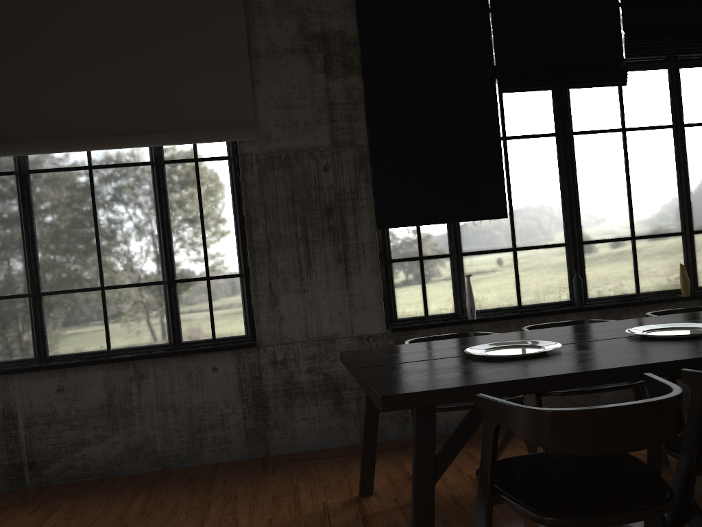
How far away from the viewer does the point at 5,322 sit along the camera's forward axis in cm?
512

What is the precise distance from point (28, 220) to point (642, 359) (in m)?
4.75

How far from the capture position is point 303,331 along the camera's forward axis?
5.33 metres

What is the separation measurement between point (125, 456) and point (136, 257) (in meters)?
1.69

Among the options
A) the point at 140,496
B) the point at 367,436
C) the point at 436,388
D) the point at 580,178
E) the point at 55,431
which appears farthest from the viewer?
the point at 580,178

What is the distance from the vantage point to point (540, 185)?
569cm

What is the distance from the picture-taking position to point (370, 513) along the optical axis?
384cm

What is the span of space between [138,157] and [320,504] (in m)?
3.26

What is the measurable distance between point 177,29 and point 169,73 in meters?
0.37

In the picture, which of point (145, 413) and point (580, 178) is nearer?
point (145, 413)

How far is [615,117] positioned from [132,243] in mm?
4608

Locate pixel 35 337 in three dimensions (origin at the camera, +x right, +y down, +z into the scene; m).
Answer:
(-2.65, 0.46, 5.12)

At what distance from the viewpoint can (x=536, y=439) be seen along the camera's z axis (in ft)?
7.09

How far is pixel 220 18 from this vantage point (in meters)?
5.18

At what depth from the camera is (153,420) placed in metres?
5.18

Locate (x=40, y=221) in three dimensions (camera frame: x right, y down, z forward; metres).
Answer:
(-2.63, -0.52, 5.15)

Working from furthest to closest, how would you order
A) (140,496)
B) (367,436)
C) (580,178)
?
(580,178) > (140,496) > (367,436)

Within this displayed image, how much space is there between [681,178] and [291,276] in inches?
152

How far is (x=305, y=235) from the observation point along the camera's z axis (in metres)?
5.33

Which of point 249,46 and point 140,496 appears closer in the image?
point 140,496

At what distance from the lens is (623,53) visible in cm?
570

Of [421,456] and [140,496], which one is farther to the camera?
[140,496]

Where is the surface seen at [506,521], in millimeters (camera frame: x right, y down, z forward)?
(907, 1387, 3533)
